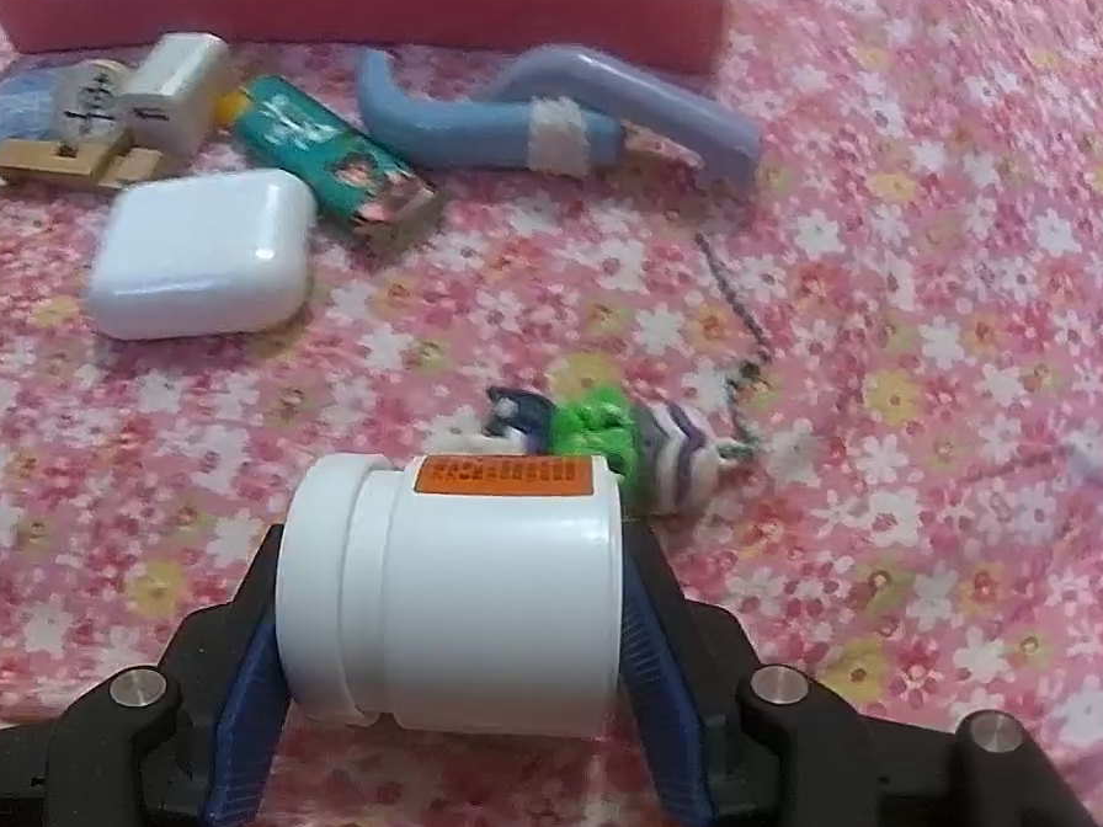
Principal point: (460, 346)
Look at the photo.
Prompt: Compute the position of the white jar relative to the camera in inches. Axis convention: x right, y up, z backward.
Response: (-0.1, -1.2, -3.4)

